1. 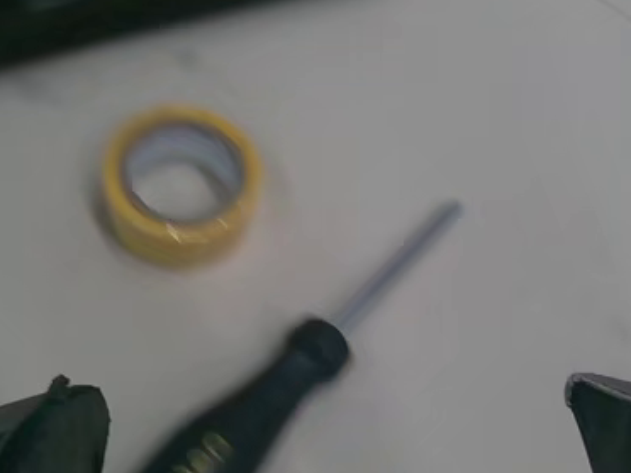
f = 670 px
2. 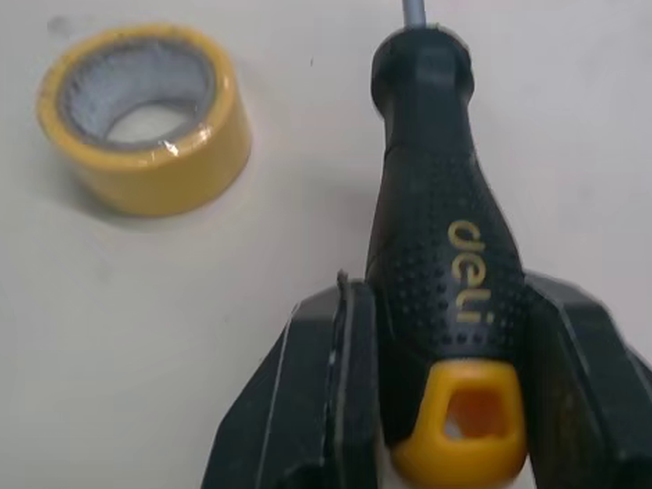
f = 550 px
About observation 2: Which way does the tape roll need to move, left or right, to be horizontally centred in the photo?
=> right
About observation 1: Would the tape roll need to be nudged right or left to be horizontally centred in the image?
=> right
